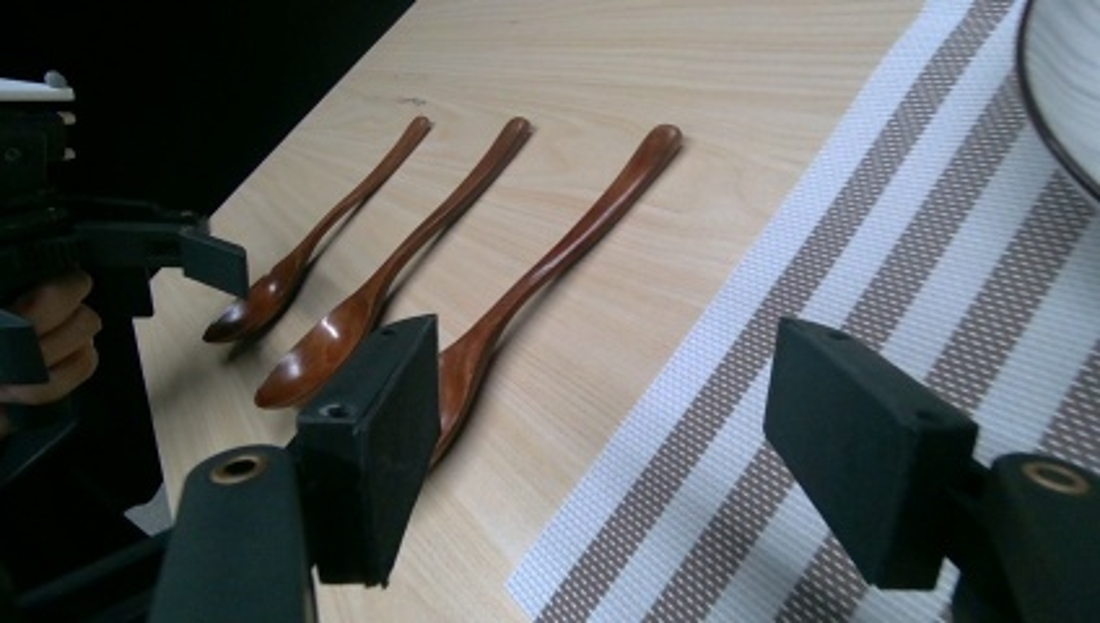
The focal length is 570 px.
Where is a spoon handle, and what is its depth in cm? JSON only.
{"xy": [418, 128], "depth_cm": 35.3}
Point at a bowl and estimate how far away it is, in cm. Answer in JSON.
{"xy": [1044, 42], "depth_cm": 12.8}
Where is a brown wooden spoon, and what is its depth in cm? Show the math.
Position in the image: (307, 367)
Edges: (268, 406), (524, 141)
Size in the image = √((524 − 268)² + (406 − 141)²) = 368 px
True size ≈ 17.1 cm
Depth = focal length × true size / size in the image = 570 × 17.1 / 368 = 26.5 cm
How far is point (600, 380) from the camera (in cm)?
17.6
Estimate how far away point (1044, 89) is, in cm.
12.0
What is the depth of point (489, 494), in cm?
17.4
